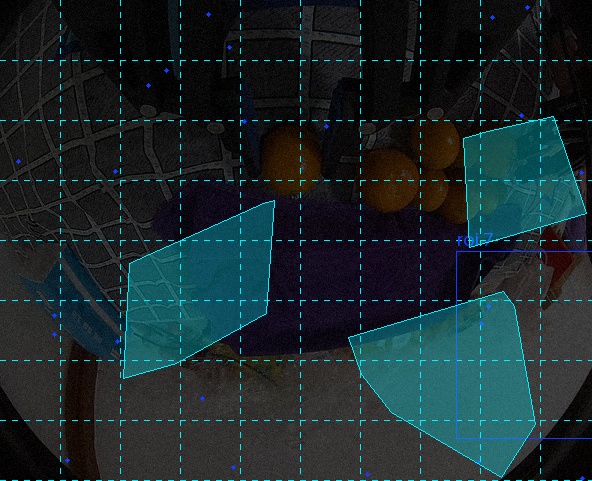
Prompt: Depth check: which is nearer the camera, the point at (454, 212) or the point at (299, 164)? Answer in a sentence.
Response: The closer one is the point at (299, 164).

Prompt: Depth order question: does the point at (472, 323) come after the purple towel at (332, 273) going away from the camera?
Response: yes

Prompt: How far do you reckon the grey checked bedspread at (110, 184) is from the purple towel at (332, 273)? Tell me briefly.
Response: Estimated: 197 mm.

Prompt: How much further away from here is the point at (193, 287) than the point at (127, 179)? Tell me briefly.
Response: 85 mm more distance.

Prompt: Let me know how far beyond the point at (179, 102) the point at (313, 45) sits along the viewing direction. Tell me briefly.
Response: Roughly 23 mm.

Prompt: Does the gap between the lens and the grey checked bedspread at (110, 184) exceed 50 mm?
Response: yes

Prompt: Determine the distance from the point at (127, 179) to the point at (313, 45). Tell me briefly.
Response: About 133 mm, straight-line.

